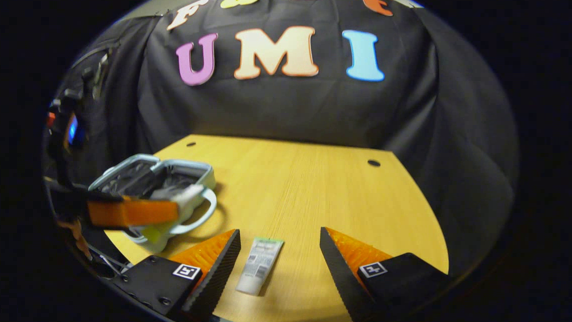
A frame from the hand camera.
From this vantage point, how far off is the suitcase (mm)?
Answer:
379 mm
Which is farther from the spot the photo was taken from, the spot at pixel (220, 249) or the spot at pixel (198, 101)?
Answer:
The spot at pixel (198, 101)
